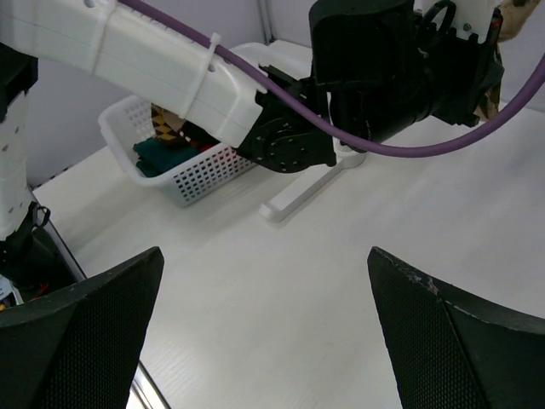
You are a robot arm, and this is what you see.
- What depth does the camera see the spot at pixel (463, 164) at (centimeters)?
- It's 51 centimeters away.
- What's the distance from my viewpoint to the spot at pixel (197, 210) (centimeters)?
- Close to 54 centimeters.
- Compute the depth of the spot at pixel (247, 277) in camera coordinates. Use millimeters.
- Around 447 millimeters.
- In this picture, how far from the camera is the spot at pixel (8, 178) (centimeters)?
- I'd say 34 centimeters.
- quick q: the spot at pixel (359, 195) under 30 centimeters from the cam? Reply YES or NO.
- NO
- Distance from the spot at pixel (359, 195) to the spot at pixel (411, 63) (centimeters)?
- They're about 28 centimeters apart.
